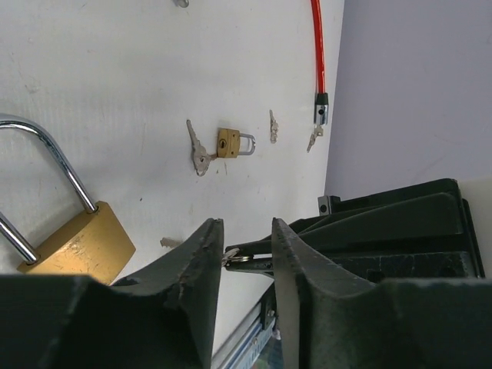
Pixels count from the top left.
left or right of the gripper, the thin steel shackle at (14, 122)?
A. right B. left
B
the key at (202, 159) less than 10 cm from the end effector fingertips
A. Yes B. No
B
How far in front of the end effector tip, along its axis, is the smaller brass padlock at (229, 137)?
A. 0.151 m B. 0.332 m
A
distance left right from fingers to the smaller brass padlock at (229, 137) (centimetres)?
Left 1.9 cm
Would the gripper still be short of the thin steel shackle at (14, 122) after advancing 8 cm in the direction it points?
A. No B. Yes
A
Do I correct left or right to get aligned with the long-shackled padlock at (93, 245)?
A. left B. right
A
